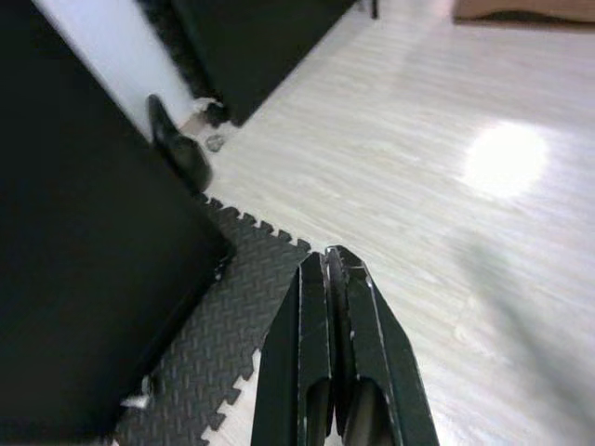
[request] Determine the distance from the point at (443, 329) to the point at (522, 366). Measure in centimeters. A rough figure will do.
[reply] 15 cm
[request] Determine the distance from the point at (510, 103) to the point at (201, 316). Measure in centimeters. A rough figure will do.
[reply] 94 cm
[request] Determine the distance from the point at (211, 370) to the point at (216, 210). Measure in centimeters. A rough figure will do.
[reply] 38 cm
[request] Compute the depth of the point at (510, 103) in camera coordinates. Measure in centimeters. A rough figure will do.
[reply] 100 cm
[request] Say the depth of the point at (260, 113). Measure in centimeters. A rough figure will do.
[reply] 115 cm
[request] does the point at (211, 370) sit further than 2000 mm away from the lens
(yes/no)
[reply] no
